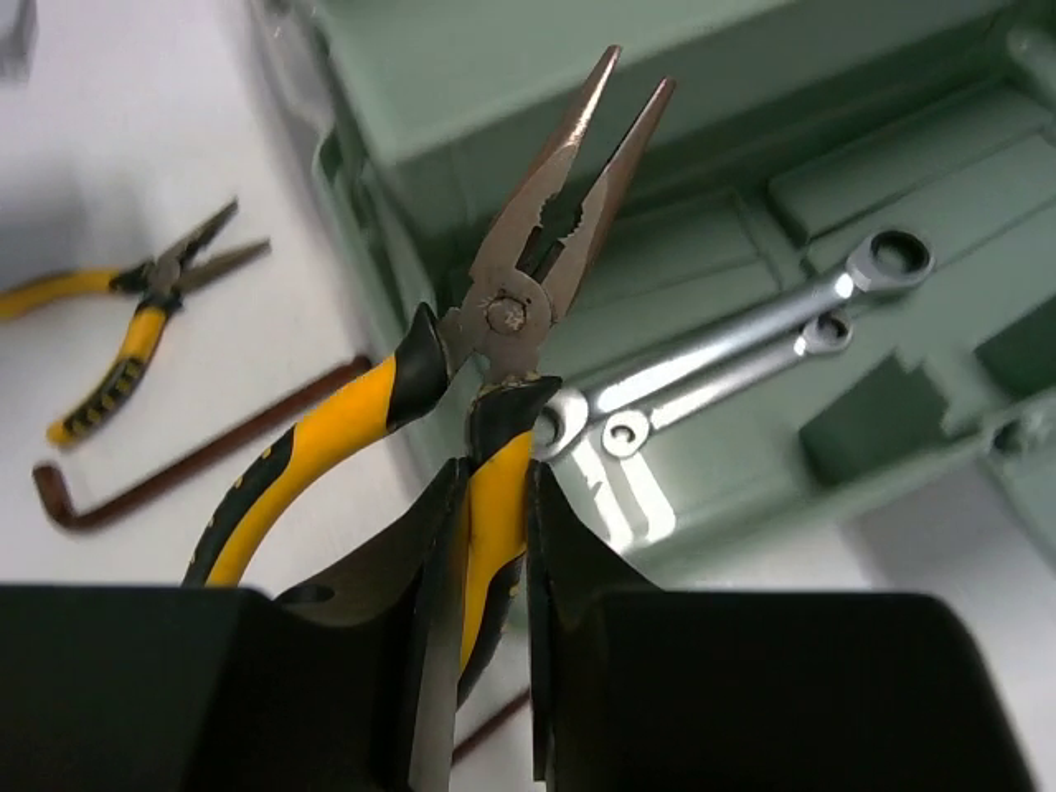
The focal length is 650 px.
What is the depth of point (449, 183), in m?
0.199
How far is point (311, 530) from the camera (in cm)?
31.5
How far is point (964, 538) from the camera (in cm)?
29.5
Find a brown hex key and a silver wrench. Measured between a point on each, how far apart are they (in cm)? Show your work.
Brown hex key: at (53, 490), depth: about 32.4 cm
Silver wrench: at (867, 273), depth: about 31.9 cm
Difference in the image plane: about 42.3 cm
Depth difference = 32.4 - 31.9 = 0.5 cm
Straight-line distance = sqrt(difference in the image plane^2 + depth difference^2) = sqrt(42.3^2 + 0.5^2) = 42.3 cm
